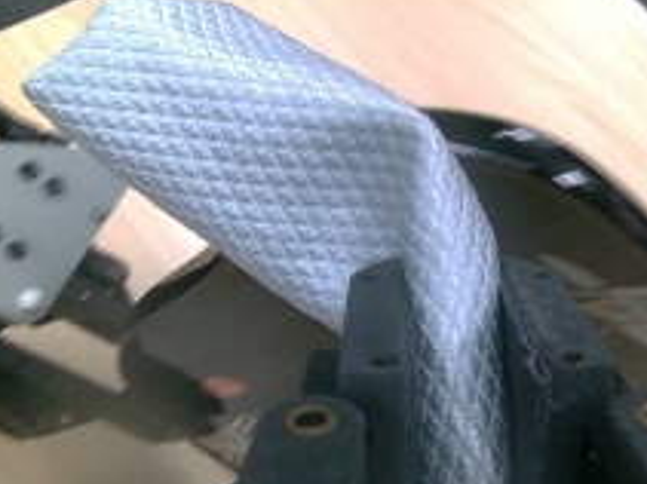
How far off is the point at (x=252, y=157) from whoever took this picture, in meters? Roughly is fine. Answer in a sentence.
Seen from the camera, the point at (x=252, y=157) lies at a depth of 0.10 m.
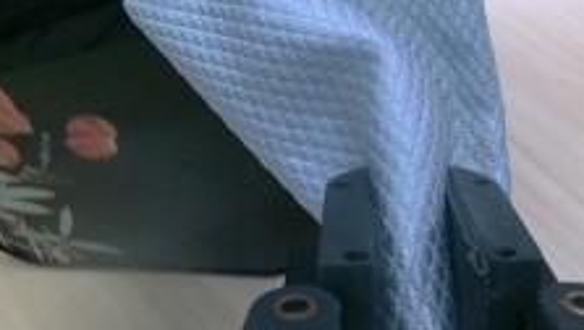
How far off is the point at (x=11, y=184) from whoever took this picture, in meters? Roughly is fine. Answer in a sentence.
Seen from the camera, the point at (x=11, y=184) lies at a depth of 0.20 m.
